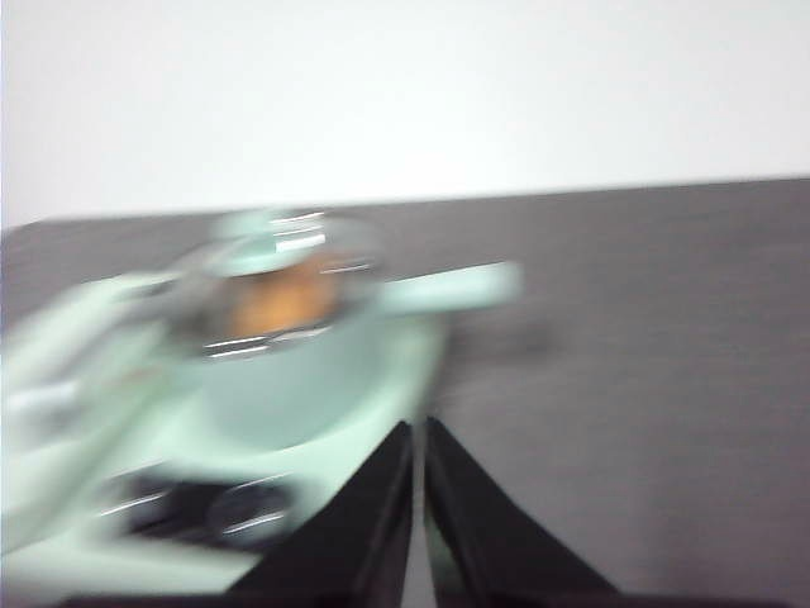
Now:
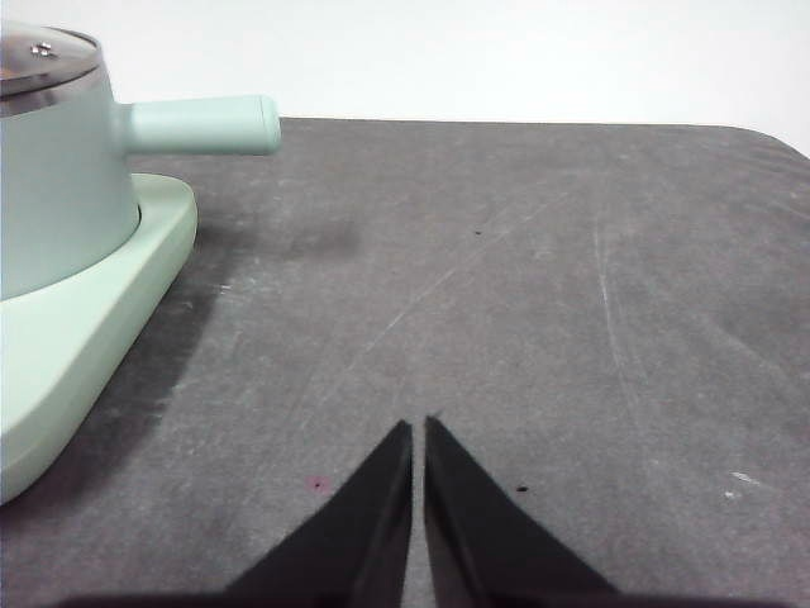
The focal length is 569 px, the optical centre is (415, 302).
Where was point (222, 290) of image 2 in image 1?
[457, 399]
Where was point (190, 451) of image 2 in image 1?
hidden
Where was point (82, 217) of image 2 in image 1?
[373, 373]
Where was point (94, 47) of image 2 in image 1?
[376, 249]
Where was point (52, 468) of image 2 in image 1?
hidden
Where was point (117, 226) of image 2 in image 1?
[391, 370]
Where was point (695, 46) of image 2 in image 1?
out of view
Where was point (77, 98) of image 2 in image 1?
[372, 298]
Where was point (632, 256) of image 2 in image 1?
out of view
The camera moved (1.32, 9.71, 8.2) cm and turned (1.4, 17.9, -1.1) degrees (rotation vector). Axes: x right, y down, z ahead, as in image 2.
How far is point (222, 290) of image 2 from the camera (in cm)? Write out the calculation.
Match in image 1: (457, 399)
Lens distortion: small
Corrected for the turn = (457, 399) rotated by (-1.4, -17.9, 1.1) degrees = (274, 415)
Parallax in y = 415 - 290 = 125 px
Pixels from centre = 415 - 302 = 113 px
Depth = (focal length × move down - pixels from centre × move ahead) / parallax = (569 × 9.71 - 113 × 8.2) / 125 = (5524.99 - 926.6) / 125 = 4598.39 / 125 = 36.8 cm
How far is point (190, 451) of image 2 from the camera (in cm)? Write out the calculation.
Match in image 1: hidden, so can't triangulate
Depth by eye ≈ 26.2 cm
